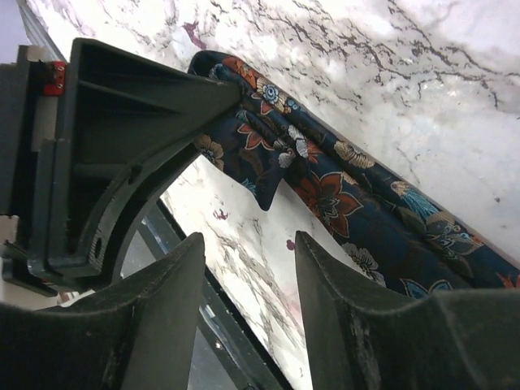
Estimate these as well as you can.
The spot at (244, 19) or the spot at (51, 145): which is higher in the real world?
The spot at (51, 145).

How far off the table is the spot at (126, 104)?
67mm.

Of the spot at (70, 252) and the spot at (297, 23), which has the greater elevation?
The spot at (70, 252).

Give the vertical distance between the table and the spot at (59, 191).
107mm.

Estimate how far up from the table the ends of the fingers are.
44mm.

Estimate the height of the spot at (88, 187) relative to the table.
97mm.

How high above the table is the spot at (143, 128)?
65mm.

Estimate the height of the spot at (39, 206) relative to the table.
114mm.

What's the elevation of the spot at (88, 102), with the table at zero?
82mm.

